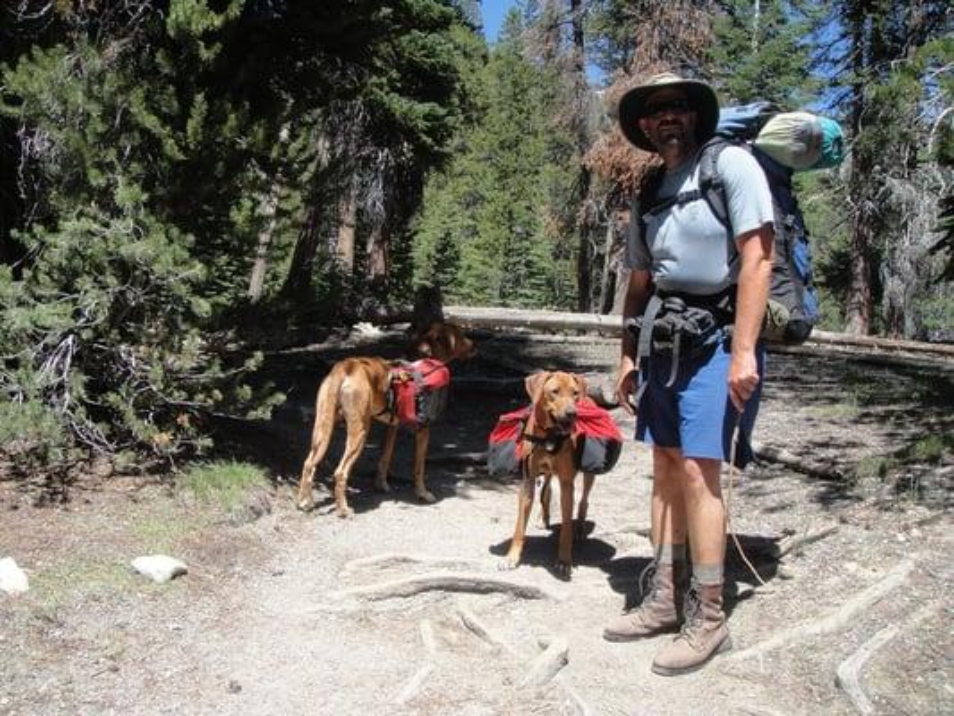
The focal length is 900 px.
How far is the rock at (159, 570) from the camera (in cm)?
520.3
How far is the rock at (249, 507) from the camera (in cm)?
644.9
